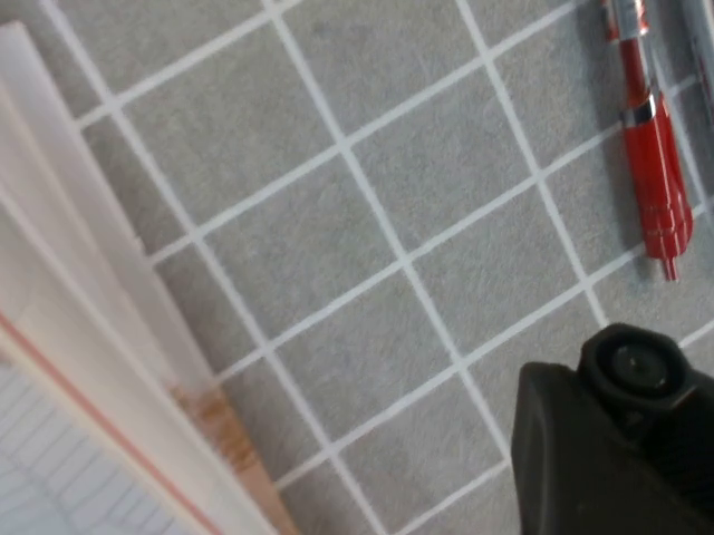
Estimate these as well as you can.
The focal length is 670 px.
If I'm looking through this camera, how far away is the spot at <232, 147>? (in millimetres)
Roughly 182 millimetres.
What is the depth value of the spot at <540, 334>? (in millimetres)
Roughly 214 millimetres.
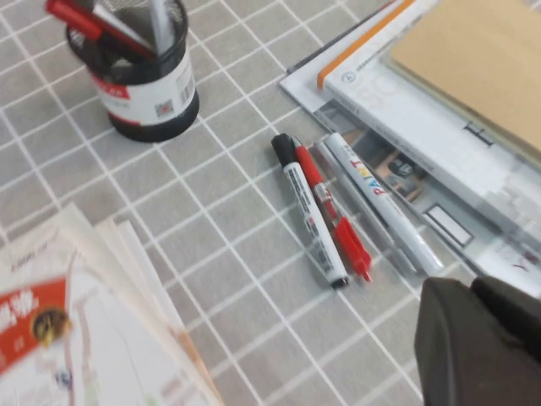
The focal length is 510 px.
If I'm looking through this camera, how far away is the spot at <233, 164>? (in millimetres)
Roughly 448 millimetres.
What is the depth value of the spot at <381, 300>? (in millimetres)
Roughly 395 millimetres.
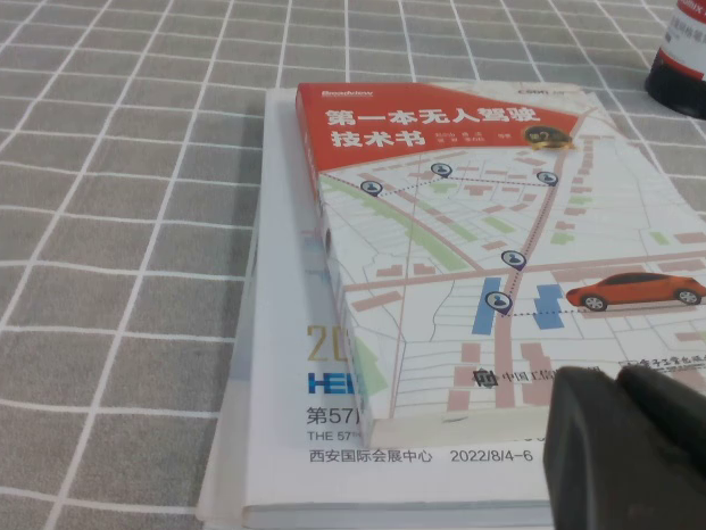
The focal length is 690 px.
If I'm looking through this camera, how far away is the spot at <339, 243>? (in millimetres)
Roughly 291 millimetres.
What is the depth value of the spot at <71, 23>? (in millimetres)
Roughly 521 millimetres.
